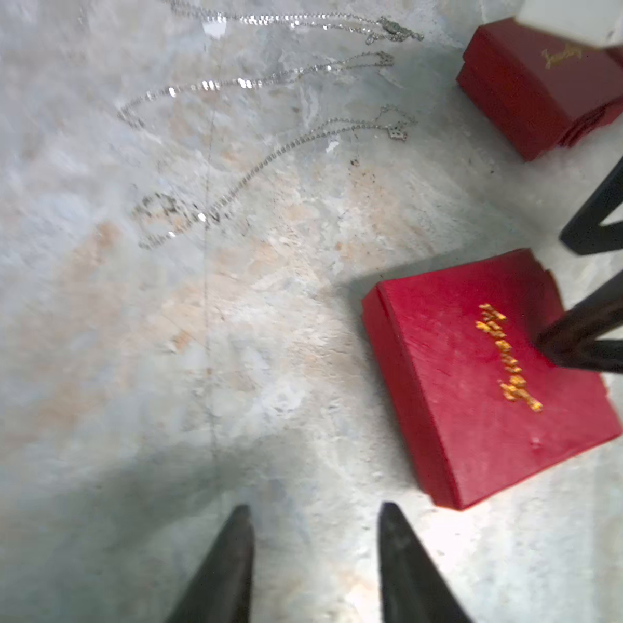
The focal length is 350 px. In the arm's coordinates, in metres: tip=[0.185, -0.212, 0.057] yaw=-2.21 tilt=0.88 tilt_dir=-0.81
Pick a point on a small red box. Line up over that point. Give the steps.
Small red box: pixel (481, 442)
Spot straight below the gripper: (289, 502)
Offset right in the image ≈ 0.068 m
Offset up in the image ≈ 0.019 m
Image right, in the arm's axes = (cos(yaw), sin(yaw)) = (cos(-2.21), sin(-2.21)) = (-0.597, -0.803)
Image up, in the arm's axes = (-sin(yaw), cos(yaw)) = (0.803, -0.597)
Move = offset right × image right + offset up × image up = 0.068 × (-0.597, -0.803) + 0.019 × (0.803, -0.597) = (-0.025, -0.066) m
New position = tip + move = (0.185, -0.212) + (-0.025, -0.066) = (0.160, -0.278) m
Distance to move = √((-0.025)² + (-0.066)²) = 0.071 m
Lined up to begin with (within 0.02 m)? 0.071 ≥ 0.02, so no
